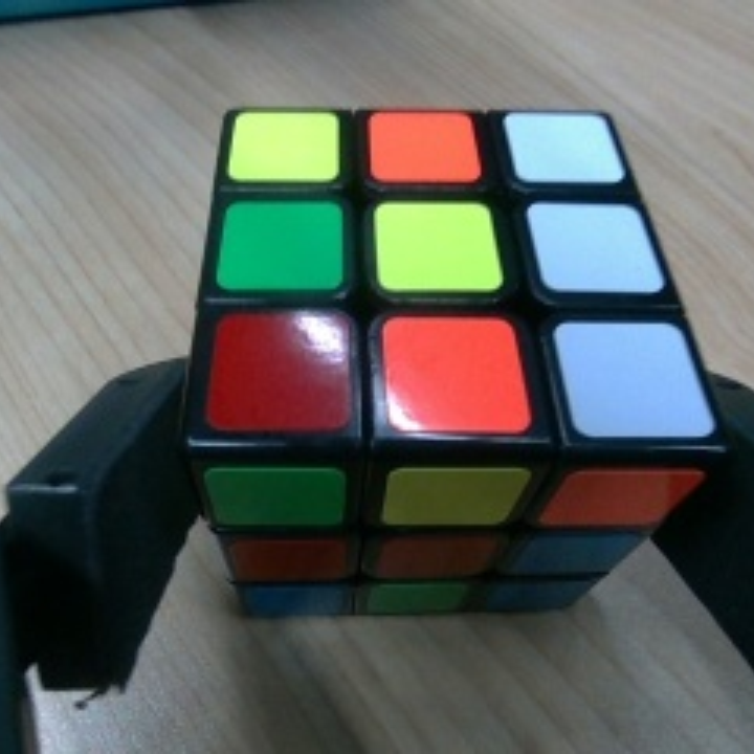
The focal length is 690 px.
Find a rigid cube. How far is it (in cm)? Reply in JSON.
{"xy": [438, 337], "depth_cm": 6.5}
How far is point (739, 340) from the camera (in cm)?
14.6
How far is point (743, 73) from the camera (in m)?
0.205
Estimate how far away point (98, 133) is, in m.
0.180
